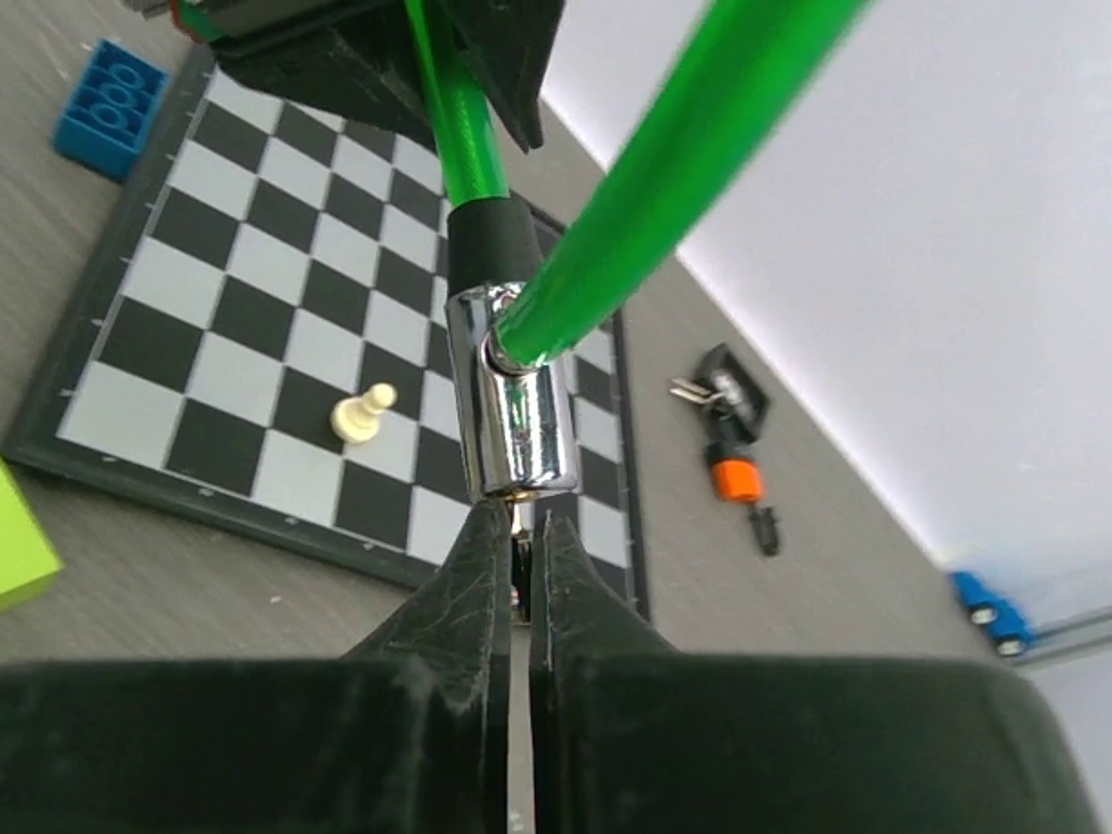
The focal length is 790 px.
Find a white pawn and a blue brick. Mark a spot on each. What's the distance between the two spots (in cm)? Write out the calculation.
White pawn: pixel (353, 418), depth: about 35.1 cm
Blue brick: pixel (117, 95), depth: about 36.3 cm
Offset across the image: about 18.9 cm
Depth offset = 36.3 - 35.1 = 1.2 cm
Straight-line distance = sqrt(offset across the image^2 + depth offset^2) = sqrt(18.9^2 + 1.2^2) = 18.9 cm
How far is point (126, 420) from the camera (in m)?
0.294
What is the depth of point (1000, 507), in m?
0.775
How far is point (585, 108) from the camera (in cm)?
72.0
